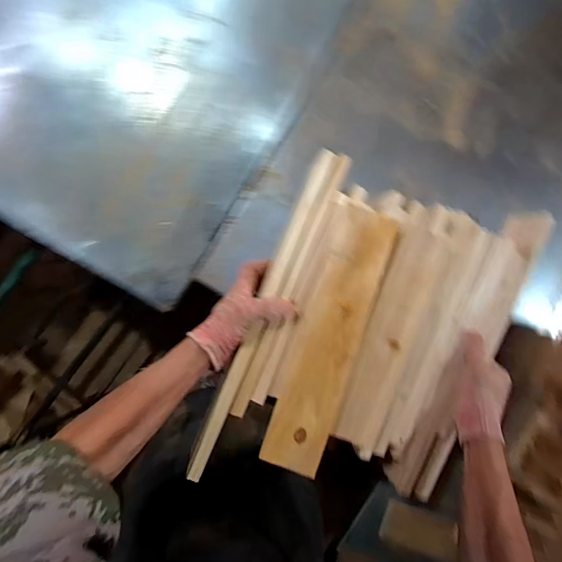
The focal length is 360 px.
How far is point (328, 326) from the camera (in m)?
0.48
